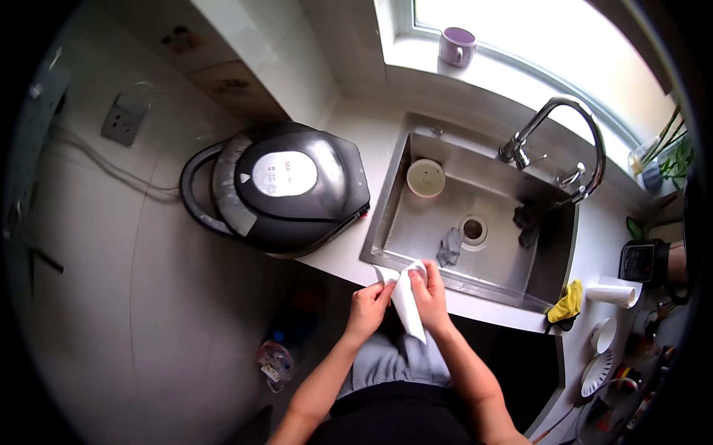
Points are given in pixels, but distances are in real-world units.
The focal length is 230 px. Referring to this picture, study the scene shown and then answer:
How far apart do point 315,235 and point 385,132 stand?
1.190ft

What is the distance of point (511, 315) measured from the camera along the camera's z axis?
0.465 metres

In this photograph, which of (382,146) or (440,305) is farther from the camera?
(382,146)

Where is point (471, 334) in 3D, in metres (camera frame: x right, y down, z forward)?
(1.012, 0.977, 1.568)

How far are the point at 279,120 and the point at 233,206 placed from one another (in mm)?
246

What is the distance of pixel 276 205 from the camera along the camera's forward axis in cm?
41.9

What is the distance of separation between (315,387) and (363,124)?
67.3 centimetres

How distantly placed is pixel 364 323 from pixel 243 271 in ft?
1.933

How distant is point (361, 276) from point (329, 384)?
28.9cm

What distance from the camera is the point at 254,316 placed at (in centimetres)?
93.5

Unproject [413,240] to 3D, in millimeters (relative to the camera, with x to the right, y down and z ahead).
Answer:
(216, 75, 789)

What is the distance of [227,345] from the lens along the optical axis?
2.637 feet

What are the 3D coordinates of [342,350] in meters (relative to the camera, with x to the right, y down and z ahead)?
(-0.015, 0.224, 0.346)

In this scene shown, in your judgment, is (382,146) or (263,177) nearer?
(263,177)

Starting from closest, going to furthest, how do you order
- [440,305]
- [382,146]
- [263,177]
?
[440,305], [263,177], [382,146]

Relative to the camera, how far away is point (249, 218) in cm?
40.0

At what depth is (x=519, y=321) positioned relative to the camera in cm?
45.4

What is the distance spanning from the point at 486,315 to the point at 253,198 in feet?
2.001

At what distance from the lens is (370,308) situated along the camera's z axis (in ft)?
1.207

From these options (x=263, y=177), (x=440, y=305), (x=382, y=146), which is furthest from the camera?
(x=382, y=146)

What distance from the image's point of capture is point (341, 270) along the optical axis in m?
0.577

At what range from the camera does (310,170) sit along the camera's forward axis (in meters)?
0.454
